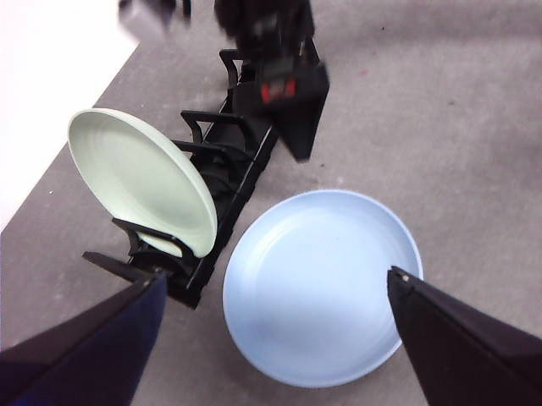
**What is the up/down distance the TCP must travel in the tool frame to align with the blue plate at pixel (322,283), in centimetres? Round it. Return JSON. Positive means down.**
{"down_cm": 14}

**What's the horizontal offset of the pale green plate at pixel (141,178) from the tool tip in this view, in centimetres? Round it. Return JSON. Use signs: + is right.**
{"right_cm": -16}

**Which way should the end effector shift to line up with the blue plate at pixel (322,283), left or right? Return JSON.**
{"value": "right"}

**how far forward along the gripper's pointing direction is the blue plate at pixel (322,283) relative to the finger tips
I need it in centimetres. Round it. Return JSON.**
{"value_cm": 22}

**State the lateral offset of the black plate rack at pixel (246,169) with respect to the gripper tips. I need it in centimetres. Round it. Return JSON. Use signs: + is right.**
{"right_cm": -4}

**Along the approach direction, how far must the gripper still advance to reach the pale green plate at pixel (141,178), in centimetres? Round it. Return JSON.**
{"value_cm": 31}

